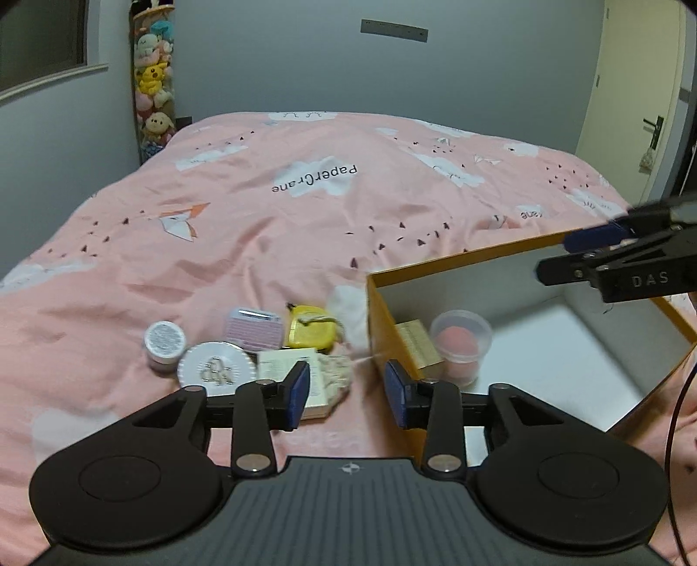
What distance separates pixel (492,309) from the camera? Report lengths in cm. No need to be exact. Write numbers in words.
Thirty-six centimetres.
Which would the camera see as farther away: pixel (197,305) or pixel (164,145)?
Pixel (164,145).
Tell me the distance between the camera and pixel (144,270). Report lengths in cm. No need to be exact. Write numbers in words.
Thirty-one centimetres.
Report the depth value at pixel (217,52). Report lengths in cm. No need to be exact. Write numbers in words.
One hundred forty-two centimetres.
Judge whether pixel (492,400) lies more than 5 centimetres away from the camera.
Yes.
What is the depth value of pixel (329,91)? Report lengths in cm. No need to be exact. Write numbers in words.
One hundred seventy-one centimetres.
